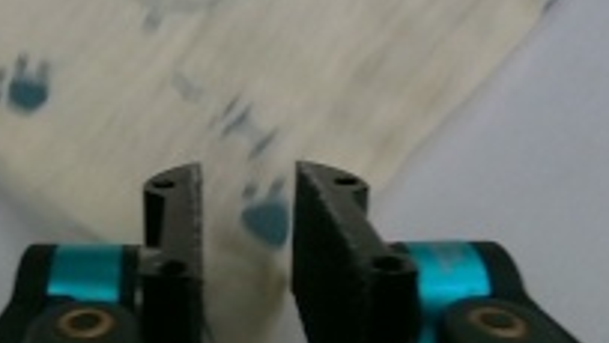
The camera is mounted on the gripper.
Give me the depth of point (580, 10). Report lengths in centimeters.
16.9 cm from the camera.
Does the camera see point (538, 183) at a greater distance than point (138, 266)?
yes
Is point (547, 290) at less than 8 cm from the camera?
no
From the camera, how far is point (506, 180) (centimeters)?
About 14.3 cm from the camera.
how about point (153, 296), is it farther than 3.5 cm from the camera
yes
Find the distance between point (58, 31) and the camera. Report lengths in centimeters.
The camera is 14.7 cm from point (58, 31).
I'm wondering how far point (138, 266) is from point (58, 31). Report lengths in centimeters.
Straight line: 9.5 cm.
